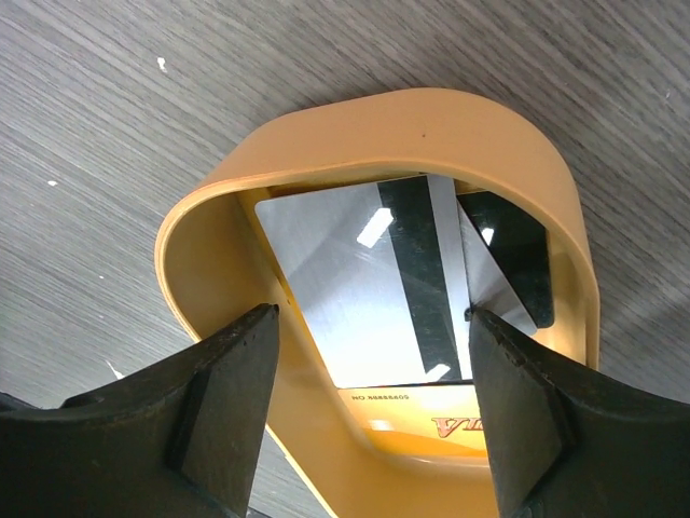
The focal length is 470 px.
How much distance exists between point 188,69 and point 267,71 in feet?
0.07

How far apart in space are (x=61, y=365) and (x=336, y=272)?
208mm

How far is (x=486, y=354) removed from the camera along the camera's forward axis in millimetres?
122

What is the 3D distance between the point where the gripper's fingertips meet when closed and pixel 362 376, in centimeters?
3.3

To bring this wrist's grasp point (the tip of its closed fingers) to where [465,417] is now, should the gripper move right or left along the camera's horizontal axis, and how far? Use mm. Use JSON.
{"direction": "right", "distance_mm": 38}

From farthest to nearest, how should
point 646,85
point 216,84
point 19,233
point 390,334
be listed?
point 19,233, point 390,334, point 216,84, point 646,85

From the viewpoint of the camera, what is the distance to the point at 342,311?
0.15m

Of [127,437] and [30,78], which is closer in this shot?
[127,437]

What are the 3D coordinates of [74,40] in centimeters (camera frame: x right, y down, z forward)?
(-7.2, -5.9, 13.0)

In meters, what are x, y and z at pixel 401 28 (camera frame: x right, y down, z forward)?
(0.013, -0.052, 0.104)

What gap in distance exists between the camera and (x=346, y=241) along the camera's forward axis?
0.13 m

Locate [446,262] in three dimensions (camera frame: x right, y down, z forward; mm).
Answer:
(28, 1, 127)

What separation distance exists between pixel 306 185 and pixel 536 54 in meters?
0.06

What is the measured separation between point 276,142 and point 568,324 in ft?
0.28

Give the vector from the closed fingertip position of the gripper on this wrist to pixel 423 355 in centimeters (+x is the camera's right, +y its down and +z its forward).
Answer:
(1.8, 1.4, 0.7)

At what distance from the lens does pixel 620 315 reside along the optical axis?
0.458 ft

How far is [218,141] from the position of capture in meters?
0.14

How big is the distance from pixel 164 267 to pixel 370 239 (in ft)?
0.17

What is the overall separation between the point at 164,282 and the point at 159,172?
54mm

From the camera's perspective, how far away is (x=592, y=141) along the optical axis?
0.11 m

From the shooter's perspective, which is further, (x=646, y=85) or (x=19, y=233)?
(x=19, y=233)

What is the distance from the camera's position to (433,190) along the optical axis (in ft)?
0.37

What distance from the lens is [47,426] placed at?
4.9cm

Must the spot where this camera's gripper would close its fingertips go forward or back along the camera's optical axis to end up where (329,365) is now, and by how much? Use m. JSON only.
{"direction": "forward", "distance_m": 0.022}

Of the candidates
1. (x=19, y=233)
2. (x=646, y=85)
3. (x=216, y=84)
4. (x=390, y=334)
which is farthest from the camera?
(x=19, y=233)

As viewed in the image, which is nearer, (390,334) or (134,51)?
(134,51)

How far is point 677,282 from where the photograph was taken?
126mm
